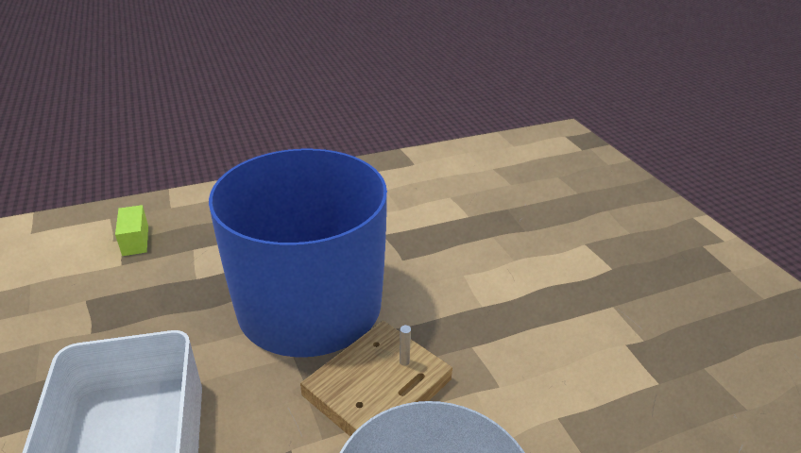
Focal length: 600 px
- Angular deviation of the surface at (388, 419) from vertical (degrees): 10
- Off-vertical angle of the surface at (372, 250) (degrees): 1
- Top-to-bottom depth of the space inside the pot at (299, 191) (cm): 10
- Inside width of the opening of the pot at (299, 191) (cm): 12
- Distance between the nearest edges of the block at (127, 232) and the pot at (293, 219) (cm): 11
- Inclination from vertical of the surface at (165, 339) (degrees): 0
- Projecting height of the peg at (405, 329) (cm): 3
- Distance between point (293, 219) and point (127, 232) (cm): 15
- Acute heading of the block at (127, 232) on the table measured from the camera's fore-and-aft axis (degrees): 18
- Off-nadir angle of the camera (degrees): 54
